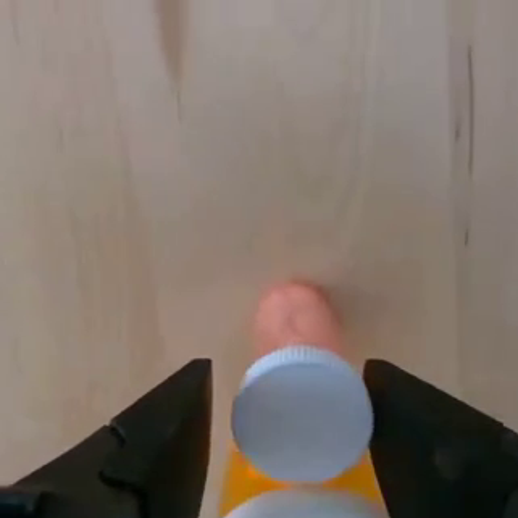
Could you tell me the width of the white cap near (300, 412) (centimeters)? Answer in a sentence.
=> The real width of the white cap near (300, 412) is roughly 2.6 centimeters.
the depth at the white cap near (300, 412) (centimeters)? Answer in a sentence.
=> The white cap near (300, 412) sits 9.7 centimeters from the camera.
